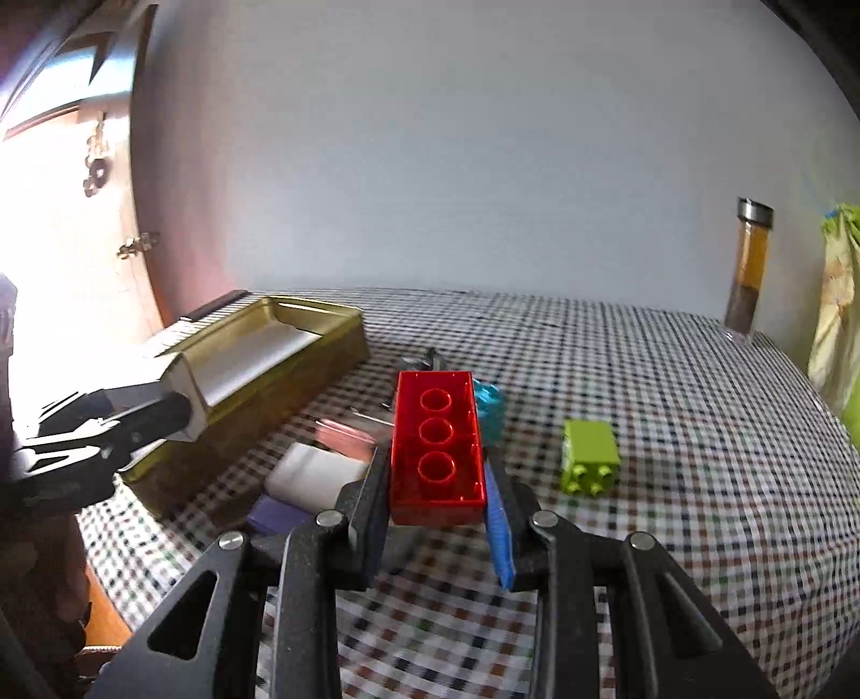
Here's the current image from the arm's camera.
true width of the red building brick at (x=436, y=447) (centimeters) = 3
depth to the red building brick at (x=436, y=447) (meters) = 0.11
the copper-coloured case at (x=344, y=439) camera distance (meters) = 0.18
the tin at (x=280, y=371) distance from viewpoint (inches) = 10
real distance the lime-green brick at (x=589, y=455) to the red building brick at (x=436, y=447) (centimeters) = 11
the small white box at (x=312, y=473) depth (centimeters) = 16
